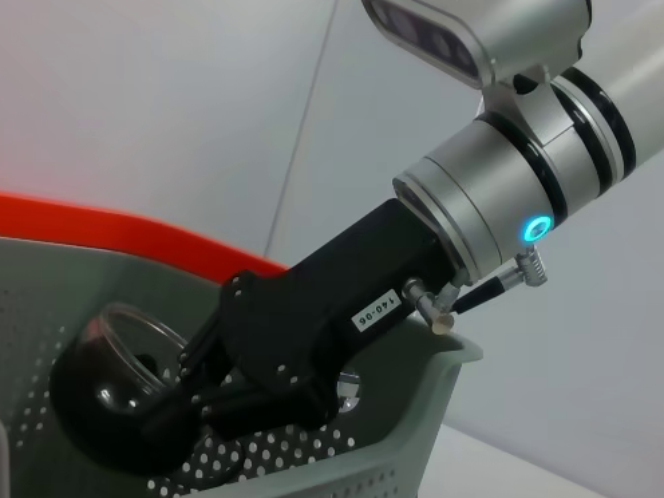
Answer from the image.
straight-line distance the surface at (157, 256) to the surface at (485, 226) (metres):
0.24
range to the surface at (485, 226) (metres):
0.34
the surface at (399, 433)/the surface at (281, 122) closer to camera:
surface at (399, 433)
